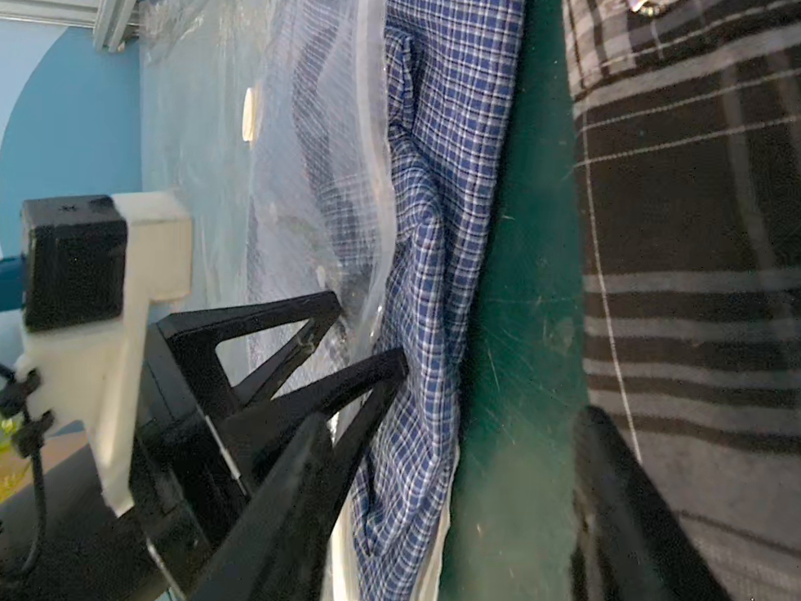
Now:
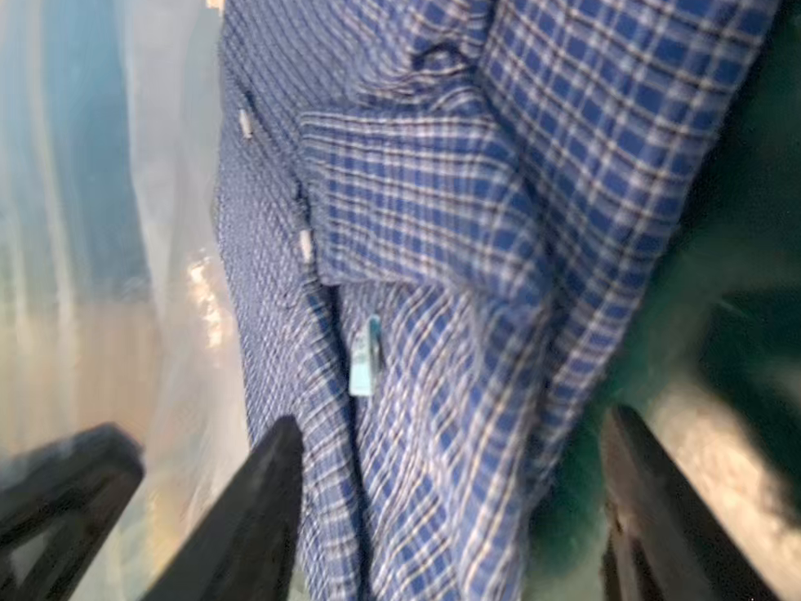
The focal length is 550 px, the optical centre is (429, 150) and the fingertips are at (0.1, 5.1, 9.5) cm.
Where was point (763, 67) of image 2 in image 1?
[507, 131]
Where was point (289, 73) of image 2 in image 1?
[303, 163]
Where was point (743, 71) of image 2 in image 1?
[501, 130]
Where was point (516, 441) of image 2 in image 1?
[435, 296]
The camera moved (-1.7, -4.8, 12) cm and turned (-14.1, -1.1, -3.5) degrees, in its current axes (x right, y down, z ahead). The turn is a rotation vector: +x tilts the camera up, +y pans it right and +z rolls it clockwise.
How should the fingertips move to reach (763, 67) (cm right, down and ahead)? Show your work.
Match in image 1: (507, 131)
Lens distortion: small
Corrected for the turn = (507, 131) rotated by (14.1, 1.1, 3.5) degrees = (526, -3)
Parallax in x = 526 - 763 = -237 px
Pixels from centre = 526 - 429 = 97 px
Depth = (focal length * move right - pixels from centre * move ahead) / parallax = (550 * (-1.7) - 97 * 12) / (-237) = (-935 - 1164) / (-237) = -2099 / (-237) = 8.9 cm
Right of the camera = (x - centre x) * depth / focal length = (763 - 429) * 8.9 / 550 = 5.4 cm
Down from the camera = (y - centre y) * depth / focal length = (67 - 150) * 8.9 / 550 = -1.3 cm
From the fingertips = (right, down, depth) - fingertips = (5.4, -1.3, 8.9) - (0.1, 5.1, 9.5) = (5.3, -6.4, -0.6) cm
If I closed now, would that point be between the fingertips? no
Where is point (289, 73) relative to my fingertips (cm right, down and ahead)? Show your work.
Match in image 1: (303, 163)
Lens distortion: small, but non-square pixels can throw off triangulation
Depth by eye ≈ 19.1 cm
Right of the camera ≈ -4.9 cm
Down from the camera ≈ -2.5 cm
From the fingertips = (right, down, depth) - fingertips = (-4.9, -2.5, 19.1) - (0.1, 5.1, 9.5) = (-5.0, -7.6, 9.6) cm
If I closed now, would that point be between the fingertips? no
